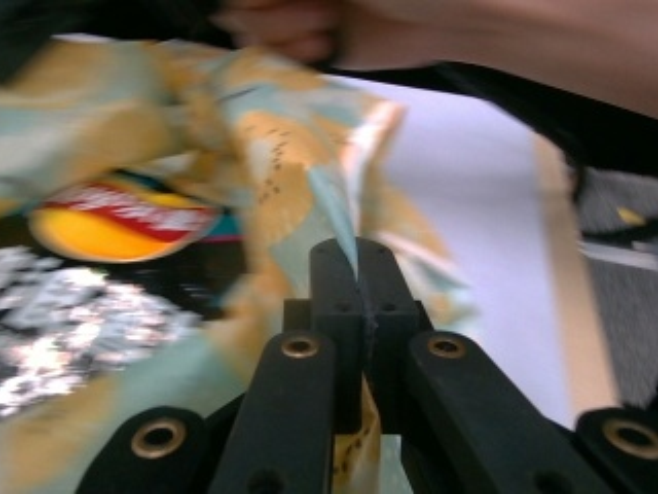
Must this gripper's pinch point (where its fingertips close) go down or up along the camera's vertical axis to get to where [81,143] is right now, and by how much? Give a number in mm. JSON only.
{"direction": "up", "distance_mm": 44}

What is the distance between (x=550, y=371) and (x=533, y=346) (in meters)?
0.01

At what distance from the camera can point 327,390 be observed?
2.44 inches

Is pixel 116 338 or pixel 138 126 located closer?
pixel 116 338

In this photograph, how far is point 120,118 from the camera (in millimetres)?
162

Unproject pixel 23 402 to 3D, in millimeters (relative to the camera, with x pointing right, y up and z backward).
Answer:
(-75, -38, -105)

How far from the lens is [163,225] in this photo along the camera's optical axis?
0.501 feet

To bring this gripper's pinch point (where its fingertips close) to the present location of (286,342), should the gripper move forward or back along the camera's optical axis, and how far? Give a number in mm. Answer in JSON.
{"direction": "back", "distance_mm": 41}

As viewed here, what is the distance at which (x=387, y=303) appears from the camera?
0.274ft

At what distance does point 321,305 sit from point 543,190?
0.27 m

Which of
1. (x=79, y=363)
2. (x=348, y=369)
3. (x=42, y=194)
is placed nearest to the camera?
(x=348, y=369)

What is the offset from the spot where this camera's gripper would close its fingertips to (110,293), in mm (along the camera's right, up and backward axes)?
(-69, -6, -16)

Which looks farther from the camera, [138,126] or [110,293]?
[138,126]

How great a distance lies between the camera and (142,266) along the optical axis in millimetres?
139

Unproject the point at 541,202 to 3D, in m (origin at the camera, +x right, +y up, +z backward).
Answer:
(0.137, 0.028, -0.294)

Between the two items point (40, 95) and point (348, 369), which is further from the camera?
point (40, 95)

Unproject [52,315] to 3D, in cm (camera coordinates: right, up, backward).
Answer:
(-7.8, -1.9, -12.1)

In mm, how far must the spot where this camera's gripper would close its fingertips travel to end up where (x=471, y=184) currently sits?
209

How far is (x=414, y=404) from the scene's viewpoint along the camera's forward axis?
74 mm

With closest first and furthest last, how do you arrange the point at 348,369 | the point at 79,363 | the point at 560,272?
1. the point at 348,369
2. the point at 79,363
3. the point at 560,272

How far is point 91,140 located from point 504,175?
0.830ft

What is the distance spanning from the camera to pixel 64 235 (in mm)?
140

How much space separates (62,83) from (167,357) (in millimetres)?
108

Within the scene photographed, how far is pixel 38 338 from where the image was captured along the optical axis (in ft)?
0.38

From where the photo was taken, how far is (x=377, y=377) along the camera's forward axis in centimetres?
8.1

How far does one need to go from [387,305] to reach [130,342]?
3.07 inches
